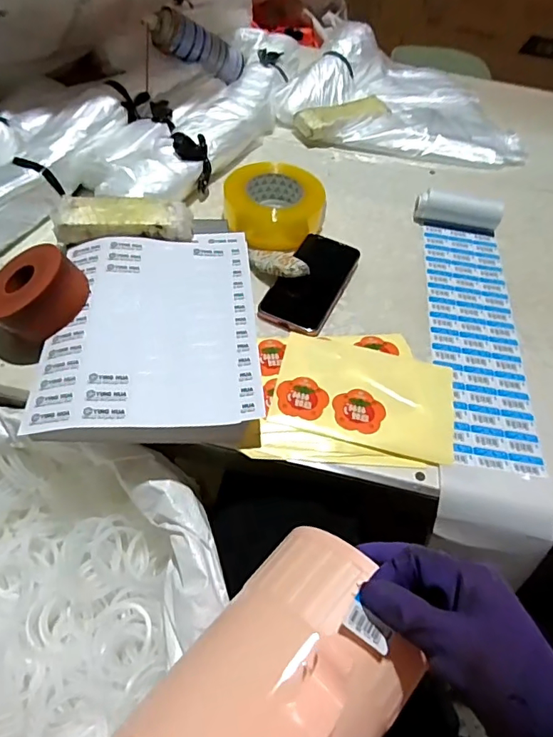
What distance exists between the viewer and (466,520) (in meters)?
0.467

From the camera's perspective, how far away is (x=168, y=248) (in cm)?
58.4

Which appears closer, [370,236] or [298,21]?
[370,236]

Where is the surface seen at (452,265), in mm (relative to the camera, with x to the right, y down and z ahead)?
(242, -142, 677)

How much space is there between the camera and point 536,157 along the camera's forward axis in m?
0.849

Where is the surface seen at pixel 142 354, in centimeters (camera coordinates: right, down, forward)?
(-13.4, -1.4, 49.1)

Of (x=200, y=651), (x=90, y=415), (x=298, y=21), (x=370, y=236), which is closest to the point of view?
(x=200, y=651)

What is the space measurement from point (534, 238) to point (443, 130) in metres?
0.278

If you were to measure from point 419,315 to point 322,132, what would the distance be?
0.394 m

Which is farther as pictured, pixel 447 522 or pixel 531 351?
pixel 531 351

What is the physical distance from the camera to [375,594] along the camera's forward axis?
30.2 centimetres

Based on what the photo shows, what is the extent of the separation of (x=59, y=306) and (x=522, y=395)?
1.669 ft

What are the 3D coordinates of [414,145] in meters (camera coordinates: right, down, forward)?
(0.230, -0.372, 0.819)

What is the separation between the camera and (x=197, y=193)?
0.705m

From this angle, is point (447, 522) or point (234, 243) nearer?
point (447, 522)

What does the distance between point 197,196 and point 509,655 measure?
640 mm

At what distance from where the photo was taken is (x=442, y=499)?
0.472 metres

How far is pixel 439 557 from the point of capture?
31.5 cm

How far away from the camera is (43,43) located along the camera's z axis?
750 mm

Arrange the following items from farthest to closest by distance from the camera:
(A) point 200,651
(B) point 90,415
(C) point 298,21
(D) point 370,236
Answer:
(C) point 298,21
(D) point 370,236
(B) point 90,415
(A) point 200,651

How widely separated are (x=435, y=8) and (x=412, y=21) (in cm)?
10.2

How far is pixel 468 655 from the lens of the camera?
0.270 m

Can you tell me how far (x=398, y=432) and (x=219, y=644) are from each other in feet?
0.881
